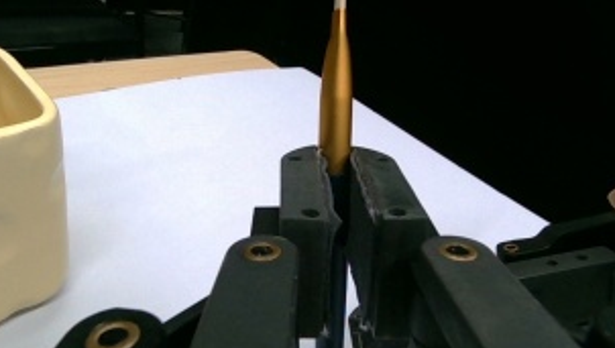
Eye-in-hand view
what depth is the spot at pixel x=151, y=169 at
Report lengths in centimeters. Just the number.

33.9

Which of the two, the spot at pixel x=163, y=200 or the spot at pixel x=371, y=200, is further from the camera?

spot at pixel x=163, y=200

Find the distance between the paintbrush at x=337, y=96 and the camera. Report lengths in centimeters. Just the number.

11.0

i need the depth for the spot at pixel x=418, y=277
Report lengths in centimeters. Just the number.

7.6

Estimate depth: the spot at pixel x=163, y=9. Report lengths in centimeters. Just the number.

233.8

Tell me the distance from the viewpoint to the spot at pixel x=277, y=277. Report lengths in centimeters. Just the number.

6.6

